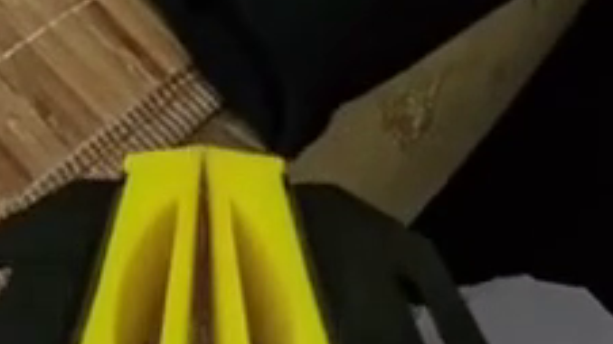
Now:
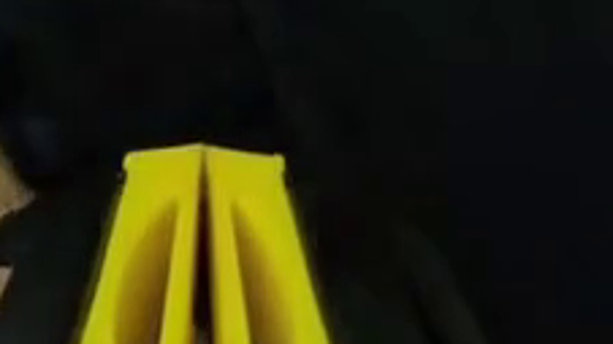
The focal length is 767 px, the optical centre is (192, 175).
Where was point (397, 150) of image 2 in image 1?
out of view
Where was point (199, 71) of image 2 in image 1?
out of view
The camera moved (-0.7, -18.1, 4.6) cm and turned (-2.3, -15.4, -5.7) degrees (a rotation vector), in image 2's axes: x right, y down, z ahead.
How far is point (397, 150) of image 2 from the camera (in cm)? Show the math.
Same point in image 1: out of view, so can't triangulate
Estimated depth: about 18.4 cm
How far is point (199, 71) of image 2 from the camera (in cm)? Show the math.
Same point in image 1: out of view, so can't triangulate
Estimated depth: about 19.0 cm
